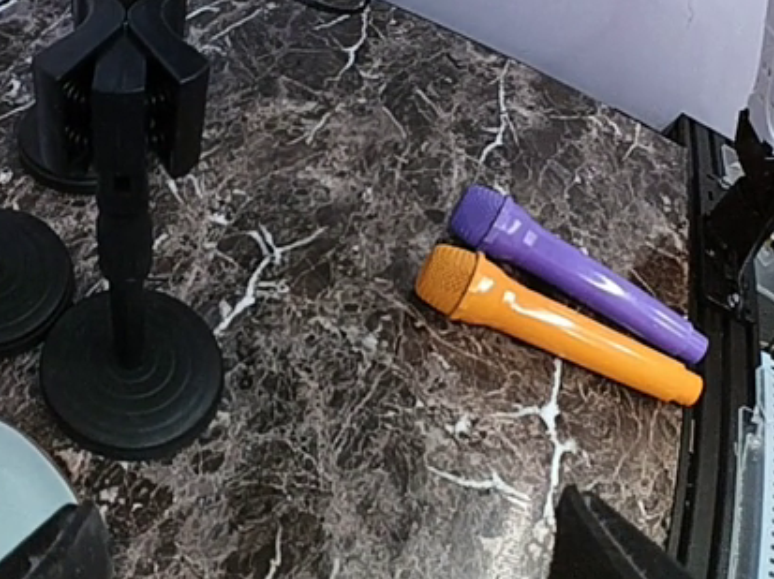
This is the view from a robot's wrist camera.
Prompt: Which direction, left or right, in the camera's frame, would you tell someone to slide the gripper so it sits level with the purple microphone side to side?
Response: right

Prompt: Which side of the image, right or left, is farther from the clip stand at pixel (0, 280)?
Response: right

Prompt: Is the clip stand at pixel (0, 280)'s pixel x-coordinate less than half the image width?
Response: yes

